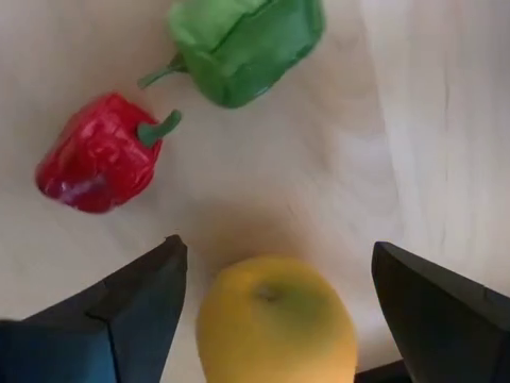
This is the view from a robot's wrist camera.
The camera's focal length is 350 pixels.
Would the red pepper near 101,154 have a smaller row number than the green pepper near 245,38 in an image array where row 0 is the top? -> no
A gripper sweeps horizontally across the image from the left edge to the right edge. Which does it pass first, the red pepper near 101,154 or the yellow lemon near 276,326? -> the red pepper
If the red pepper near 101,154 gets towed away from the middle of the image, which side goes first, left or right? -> left
